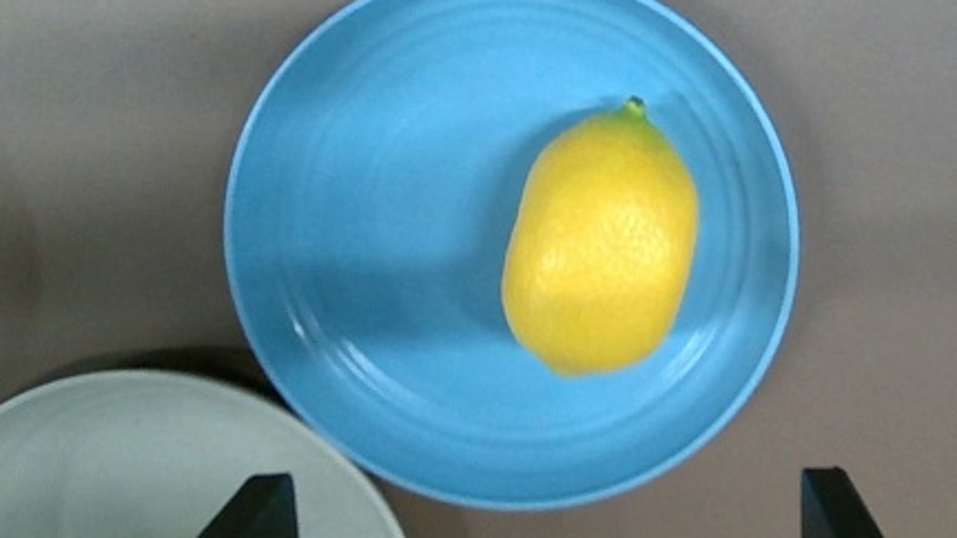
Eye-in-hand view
the blue plate range from camera (inches) = 12.4
the lemon long side (inches) = 3.5
grip width for the lemon (inches) = 2.2
the lemon range from camera (inches) = 10.2
